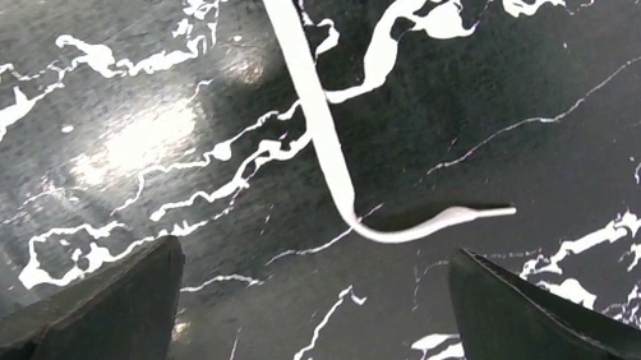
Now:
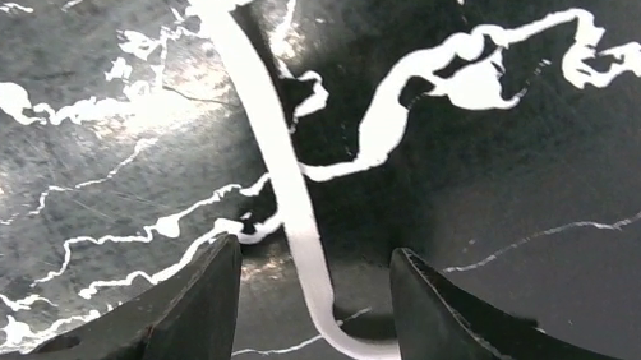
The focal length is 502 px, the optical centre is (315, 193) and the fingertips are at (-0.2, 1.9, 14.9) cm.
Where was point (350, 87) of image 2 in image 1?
[355, 28]
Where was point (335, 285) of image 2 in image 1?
[355, 185]
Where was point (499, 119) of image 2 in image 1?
[463, 44]
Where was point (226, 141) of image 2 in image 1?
[266, 77]
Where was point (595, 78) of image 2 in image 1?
[526, 9]
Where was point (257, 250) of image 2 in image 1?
[292, 164]
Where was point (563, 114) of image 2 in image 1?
[507, 36]
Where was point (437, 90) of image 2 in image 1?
[417, 26]
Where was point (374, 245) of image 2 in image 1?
[382, 151]
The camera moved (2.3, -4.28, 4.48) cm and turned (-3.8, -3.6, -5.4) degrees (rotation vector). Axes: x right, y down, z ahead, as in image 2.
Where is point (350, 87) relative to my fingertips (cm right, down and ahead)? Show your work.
Same point in image 1: (355, 28)
Lens distortion: small
Corrected for the turn = (355, 28) rotated by (3.8, 3.6, 5.4) degrees = (406, -5)
Parallax in y = -5 − 87 = -92 px
Pixels from centre = -5 − 193 = -198 px
Depth = (focal length × move down − pixels from centre × move ahead) / parallax = (502 × (-4.28) − (-198) × 4.48) / (-92) = (-2148.56 − (-887.04)) / (-92) = -1261.52 / (-92) = 13.7 cm
Right of the camera = (x − centre x) × depth / focal length = (350 − 315) × 13.7 / 502 = 1.0 cm
Down from the camera = (y − centre y) × depth / focal length = (87 − 193) × 13.7 / 502 = -2.9 cm
Offset = (right, down, depth) − fingertips = (1.0, -2.9, 13.7) − (-0.2, 1.9, 14.9) = (1.2, -4.8, -1.2) cm
Between the fingers? no
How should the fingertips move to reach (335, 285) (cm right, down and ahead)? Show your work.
Same point in image 1: (355, 185)
Lens distortion: small
Corrected for the turn = (355, 185) rotated by (3.8, 3.6, 5.4) degrees = (389, 157)
Parallax in y = 157 − 285 = -128 px
Pixels from centre = 157 − 193 = -36 px
Depth = (focal length × move down − pixels from centre × move ahead) / parallax = (502 × (-4.28) − (-36) × 4.48) / (-128) = (-2148.56 − (-161.28)) / (-128) = -1987.28 / (-128) = 15.5 cm
Right of the camera = (x − centre x) × depth / focal length = (335 − 315) × 15.5 / 502 = 0.6 cm
Down from the camera = (y − centre y) × depth / focal length = (285 − 193) × 15.5 / 502 = 2.8 cm
Offset = (right, down, depth) − fingertips = (0.6, 2.8, 15.5) − (-0.2, 1.9, 14.9) = (0.8, 0.9, 0.6) cm
Between the fingers? maybe
